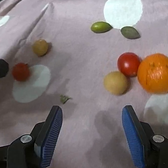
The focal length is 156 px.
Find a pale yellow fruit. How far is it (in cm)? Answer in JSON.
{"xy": [115, 82], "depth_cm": 16.8}
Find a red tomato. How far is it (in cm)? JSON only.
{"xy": [128, 64], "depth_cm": 17.7}
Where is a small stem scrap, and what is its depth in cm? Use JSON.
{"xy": [64, 98], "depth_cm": 19.6}
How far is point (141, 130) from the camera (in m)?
0.084
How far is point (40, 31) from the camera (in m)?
0.283
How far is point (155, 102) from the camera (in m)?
0.158
